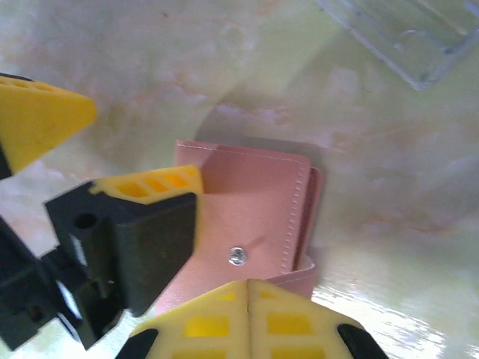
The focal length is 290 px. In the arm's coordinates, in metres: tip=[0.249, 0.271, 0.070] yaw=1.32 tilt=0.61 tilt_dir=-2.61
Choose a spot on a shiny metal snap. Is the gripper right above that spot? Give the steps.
Shiny metal snap: at (238, 256)
Going straight down, the gripper lands at: (287, 259)
Offset right in the image ≈ -0.025 m
Offset up in the image ≈ 0.000 m
Image right, in the arm's axes = (cos(yaw), sin(yaw)) = (cos(1.32), sin(1.32)) = (0.248, 0.969)
Image up, in the arm's axes = (-sin(yaw), cos(yaw)) = (-0.969, 0.248)
Move = offset right · image right + offset up · image up = -0.025 · (0.248, 0.969) + 0.000 · (-0.969, 0.248) = (-0.006, -0.024) m
New position = tip + move = (0.249, 0.271) + (-0.006, -0.024) = (0.243, 0.247) m
Length of the move = √((-0.006)² + (-0.024)²) = 0.025 m
Lined up (within 0.02 m)? 0.025 ≥ 0.02, so no
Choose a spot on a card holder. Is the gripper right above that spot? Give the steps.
Card holder: at (258, 198)
Going straight down, the gripper lands at: (287, 259)
Offset right in the image ≈ -0.014 m
Offset up in the image ≈ 0.027 m
Image right, in the arm's axes = (cos(yaw), sin(yaw)) = (cos(1.32), sin(1.32)) = (0.248, 0.969)
Image up, in the arm's axes = (-sin(yaw), cos(yaw)) = (-0.969, 0.248)
Move = offset right · image right + offset up · image up = -0.014 · (0.248, 0.969) + 0.027 · (-0.969, 0.248) = (-0.030, -0.007) m
New position = tip + move = (0.249, 0.271) + (-0.030, -0.007) = (0.219, 0.264) m
Length of the move = √((-0.030)² + (-0.007)²) = 0.031 m
Lined up (within 0.02 m)? 0.031 ≥ 0.02, so no
